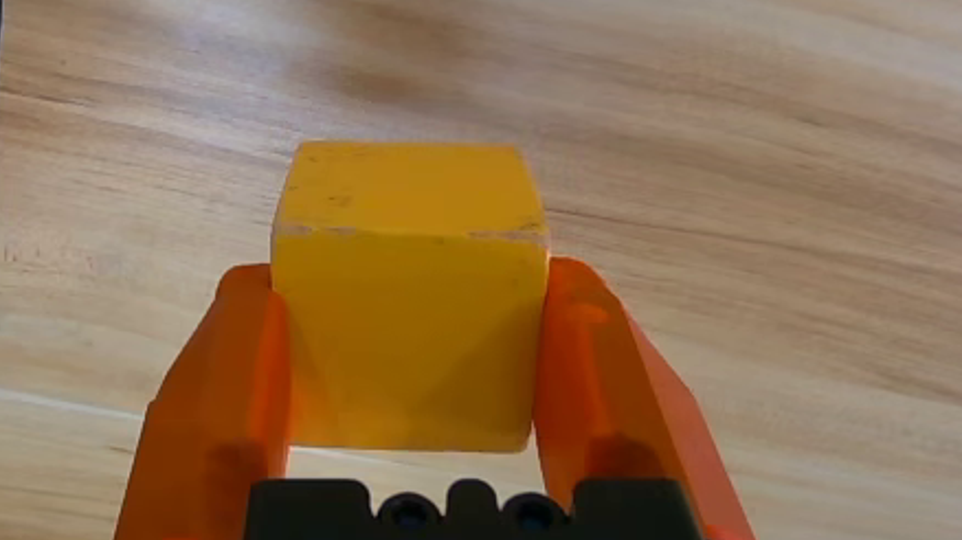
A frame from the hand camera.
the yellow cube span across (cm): 4
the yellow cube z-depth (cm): 13
